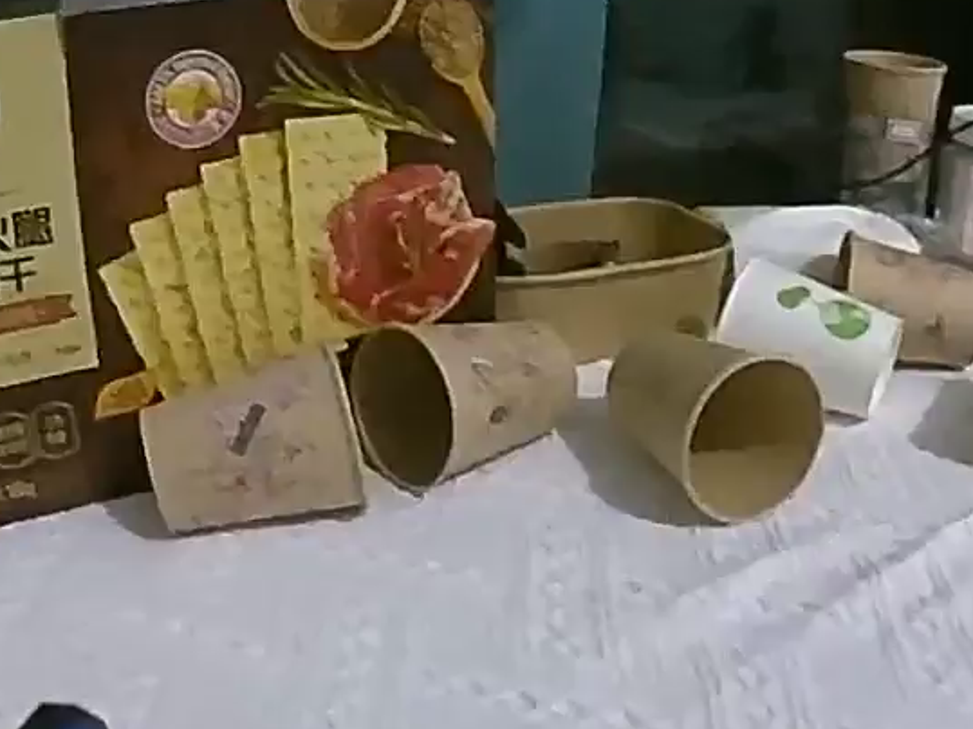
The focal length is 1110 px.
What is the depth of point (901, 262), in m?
0.583
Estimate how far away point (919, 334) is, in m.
0.577
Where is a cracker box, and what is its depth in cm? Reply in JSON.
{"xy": [73, 161], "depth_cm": 40.4}
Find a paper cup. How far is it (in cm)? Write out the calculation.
Location: (735, 423)
Opposite edges: (610, 403), (814, 456)
Span in the image = sqrt((814 - 610)^2 + (456 - 403)^2) = 211 px
Actual span: about 9.4 cm
Distance from the camera = focal length * actual span / span in the image = 1110 * 9.4 / 211 = 49.5 cm
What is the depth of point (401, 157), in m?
0.486
